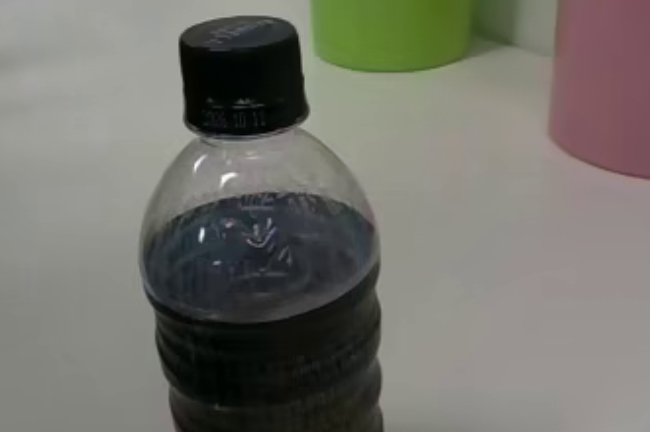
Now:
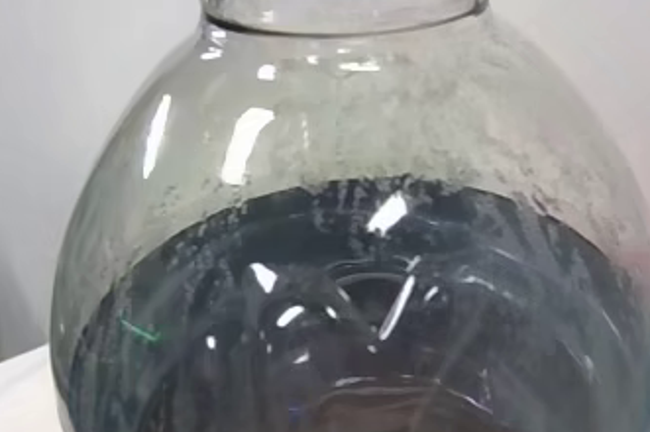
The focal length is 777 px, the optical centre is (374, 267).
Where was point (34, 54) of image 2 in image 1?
out of view
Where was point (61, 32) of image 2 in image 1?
out of view
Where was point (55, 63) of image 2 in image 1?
out of view
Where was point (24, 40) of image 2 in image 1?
out of view
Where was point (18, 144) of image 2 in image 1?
out of view
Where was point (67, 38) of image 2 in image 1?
out of view
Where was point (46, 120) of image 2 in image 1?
out of view
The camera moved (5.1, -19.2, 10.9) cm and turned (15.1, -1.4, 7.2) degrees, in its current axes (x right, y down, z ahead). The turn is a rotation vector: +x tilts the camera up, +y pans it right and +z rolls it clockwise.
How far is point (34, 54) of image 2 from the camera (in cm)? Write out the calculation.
Same point in image 1: out of view, so can't triangulate
Estimated depth ~ 105.5 cm
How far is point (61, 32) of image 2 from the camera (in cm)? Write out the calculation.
Same point in image 1: out of view, so can't triangulate
Estimated depth ~ 96.7 cm
